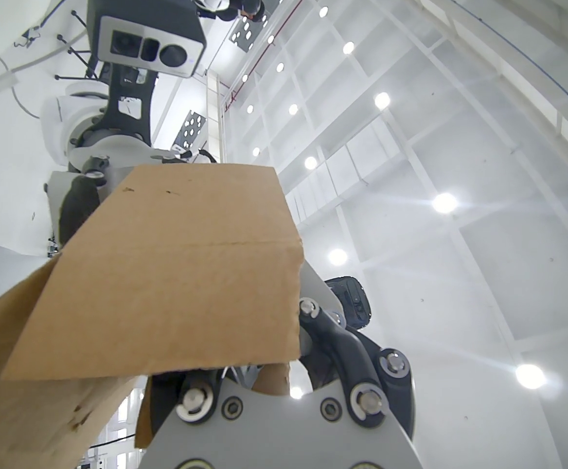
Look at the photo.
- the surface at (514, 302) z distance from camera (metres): 2.9
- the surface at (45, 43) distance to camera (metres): 2.1
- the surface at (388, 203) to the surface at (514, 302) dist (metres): 2.3
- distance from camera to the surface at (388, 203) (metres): 4.4
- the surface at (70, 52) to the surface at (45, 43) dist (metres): 0.9
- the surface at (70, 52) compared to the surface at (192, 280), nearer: surface at (192, 280)
